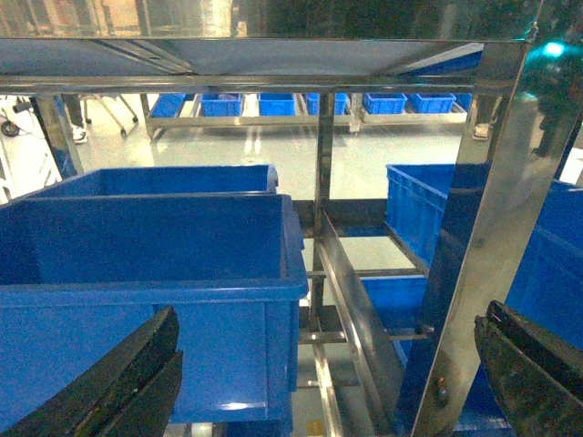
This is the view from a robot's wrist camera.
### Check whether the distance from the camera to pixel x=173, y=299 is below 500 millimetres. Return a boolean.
True

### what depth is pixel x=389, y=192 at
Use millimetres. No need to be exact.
Approximately 1001 millimetres.

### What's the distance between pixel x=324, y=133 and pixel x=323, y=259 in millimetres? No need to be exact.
315 millimetres or so.

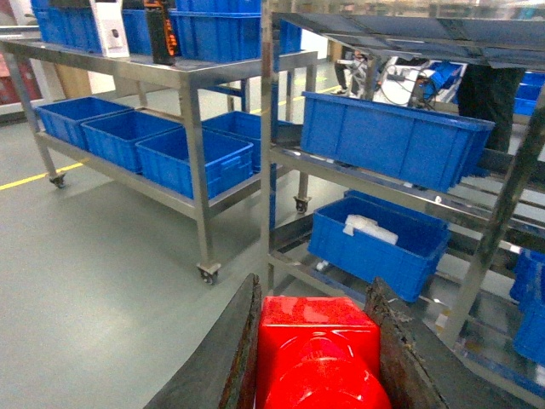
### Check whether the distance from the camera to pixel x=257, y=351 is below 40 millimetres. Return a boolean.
False

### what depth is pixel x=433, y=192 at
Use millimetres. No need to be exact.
Approximately 853 millimetres.

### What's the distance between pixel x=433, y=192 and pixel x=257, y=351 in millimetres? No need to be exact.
882 millimetres or so.

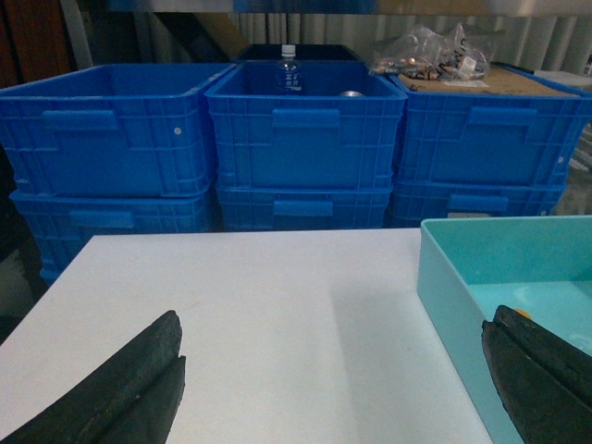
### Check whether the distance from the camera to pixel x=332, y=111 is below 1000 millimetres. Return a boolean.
True

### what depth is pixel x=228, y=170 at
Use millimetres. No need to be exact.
Approximately 637 millimetres.

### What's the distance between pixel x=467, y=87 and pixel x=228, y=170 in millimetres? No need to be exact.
504 millimetres or so.

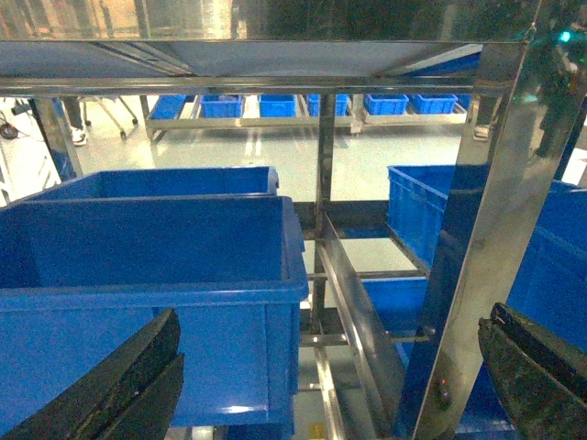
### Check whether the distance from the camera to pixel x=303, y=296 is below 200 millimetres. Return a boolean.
False

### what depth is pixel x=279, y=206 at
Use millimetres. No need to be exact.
Approximately 616 millimetres.

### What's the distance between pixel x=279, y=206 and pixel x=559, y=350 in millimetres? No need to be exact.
551 millimetres or so.

